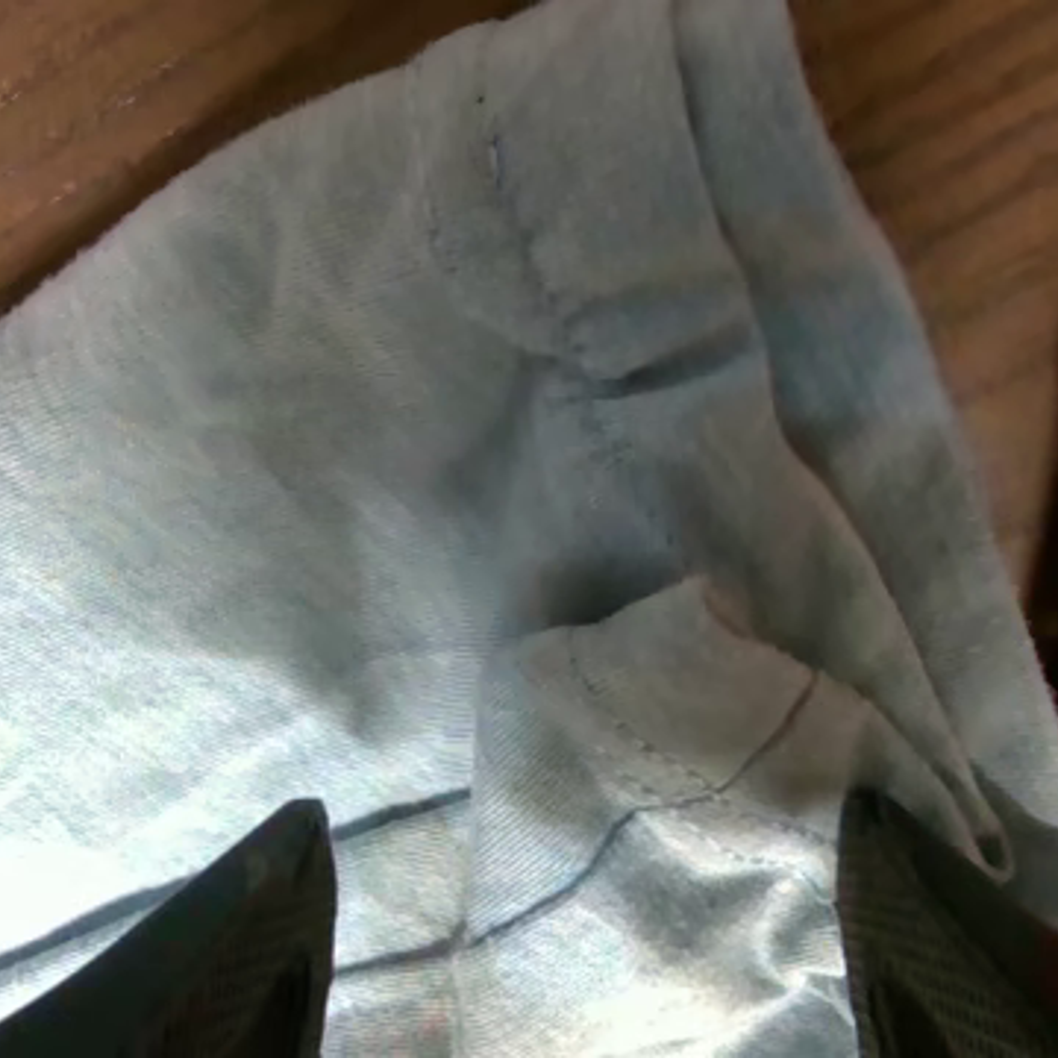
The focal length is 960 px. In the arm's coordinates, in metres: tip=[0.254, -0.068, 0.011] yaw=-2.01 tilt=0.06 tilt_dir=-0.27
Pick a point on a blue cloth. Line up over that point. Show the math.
Blue cloth: at (618, 706)
Spot straight below the gripper: (578, 834)
Error right in the image ≈ 0.004 m
Error up in the image ≈ 0.015 m
Image right, in the arm's axes = (cos(yaw), sin(yaw)) = (cos(-2.01), sin(-2.01)) = (-0.425, -0.905)
Image up, in the arm's axes = (-sin(yaw), cos(yaw)) = (0.905, -0.425)
Move = error right × image right + error up × image up = 0.004 × (-0.425, -0.905) + 0.015 × (0.905, -0.425) = (0.012, -0.010) m
New position = tip + move = (0.254, -0.068) + (0.012, -0.010) = (0.266, -0.078) m
Distance to move = √(0.012² + (-0.010)²) = 0.016 m
Lined up before the move (within 0.02 m)? 0.016 < 0.02, so yes
